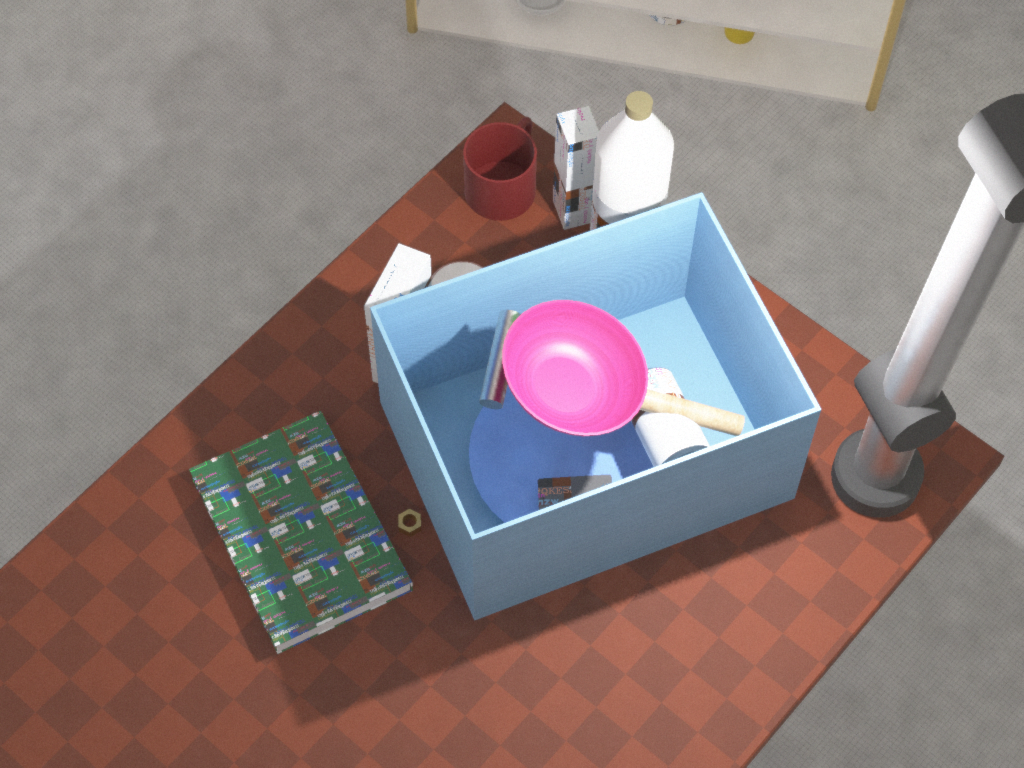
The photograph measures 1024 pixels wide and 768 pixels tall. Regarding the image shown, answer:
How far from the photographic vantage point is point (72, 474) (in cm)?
324.0

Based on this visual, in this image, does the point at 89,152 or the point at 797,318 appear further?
the point at 89,152

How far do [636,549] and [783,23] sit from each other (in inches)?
58.84

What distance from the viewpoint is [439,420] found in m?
2.377

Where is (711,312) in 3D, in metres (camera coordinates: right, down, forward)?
(0.236, -0.084, 2.378)

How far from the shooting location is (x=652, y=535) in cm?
225.6

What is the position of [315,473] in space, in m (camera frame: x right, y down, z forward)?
(-0.226, 0.103, 2.319)

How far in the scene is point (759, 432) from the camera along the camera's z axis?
2.128m

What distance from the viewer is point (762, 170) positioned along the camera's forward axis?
3532 mm

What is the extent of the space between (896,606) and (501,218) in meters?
1.037

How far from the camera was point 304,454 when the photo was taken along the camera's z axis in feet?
7.647

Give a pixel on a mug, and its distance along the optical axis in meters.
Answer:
(500, 170), 2.548 meters

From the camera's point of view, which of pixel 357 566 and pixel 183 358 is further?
pixel 183 358

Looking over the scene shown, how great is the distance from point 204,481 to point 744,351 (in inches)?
25.12

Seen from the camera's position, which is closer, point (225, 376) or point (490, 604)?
point (490, 604)

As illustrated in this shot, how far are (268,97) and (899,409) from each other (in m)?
1.778

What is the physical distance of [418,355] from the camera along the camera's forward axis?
232.3 centimetres

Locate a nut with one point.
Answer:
[406,516]

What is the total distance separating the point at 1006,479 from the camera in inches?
127.79
